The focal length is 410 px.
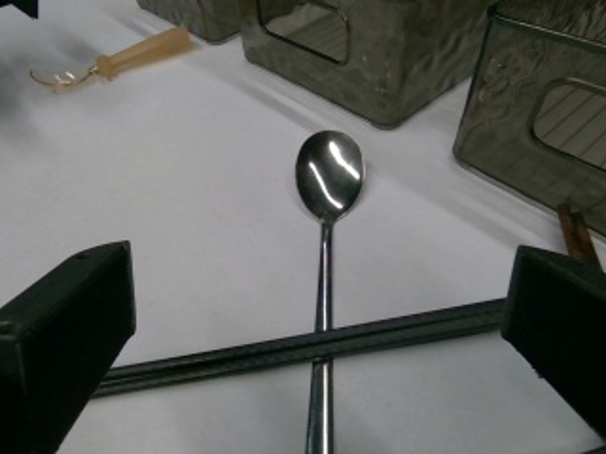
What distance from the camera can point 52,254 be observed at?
0.207 metres

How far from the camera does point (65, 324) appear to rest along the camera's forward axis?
0.210 ft

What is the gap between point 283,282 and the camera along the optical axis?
186mm

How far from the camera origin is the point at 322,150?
217 mm

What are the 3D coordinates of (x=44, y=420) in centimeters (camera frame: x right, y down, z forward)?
(-3.9, 2.9, 5.9)

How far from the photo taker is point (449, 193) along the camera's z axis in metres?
0.215

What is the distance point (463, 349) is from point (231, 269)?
0.103 meters

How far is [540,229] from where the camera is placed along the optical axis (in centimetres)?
19.8

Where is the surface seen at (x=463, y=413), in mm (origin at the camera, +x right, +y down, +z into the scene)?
(55, 64, 145)

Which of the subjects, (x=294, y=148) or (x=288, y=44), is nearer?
(x=294, y=148)

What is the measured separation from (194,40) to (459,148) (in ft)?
0.844

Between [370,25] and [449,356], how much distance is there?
0.543ft

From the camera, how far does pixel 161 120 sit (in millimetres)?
280

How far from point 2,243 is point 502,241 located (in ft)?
0.843

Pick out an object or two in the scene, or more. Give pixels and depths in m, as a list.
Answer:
- polished steel spoon (326,190): 0.211 m

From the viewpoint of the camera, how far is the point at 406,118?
10.06 inches

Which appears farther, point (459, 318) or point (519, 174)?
point (519, 174)

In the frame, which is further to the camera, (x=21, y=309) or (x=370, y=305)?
(x=370, y=305)
